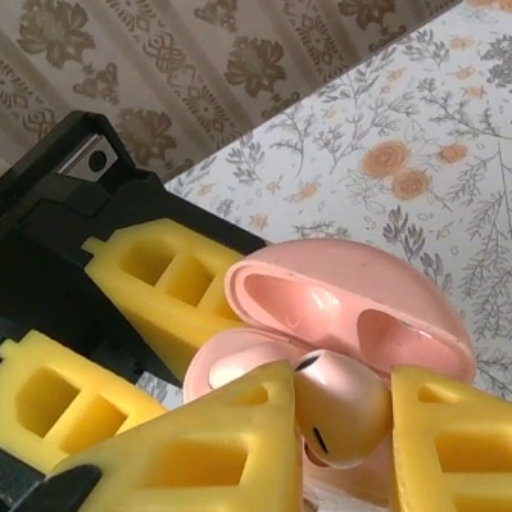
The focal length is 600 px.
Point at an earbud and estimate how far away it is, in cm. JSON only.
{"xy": [343, 405], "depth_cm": 8.2}
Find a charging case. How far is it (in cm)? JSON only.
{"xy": [306, 295], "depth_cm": 10.8}
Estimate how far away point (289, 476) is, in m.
0.065
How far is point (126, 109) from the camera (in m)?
0.618
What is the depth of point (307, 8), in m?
0.628
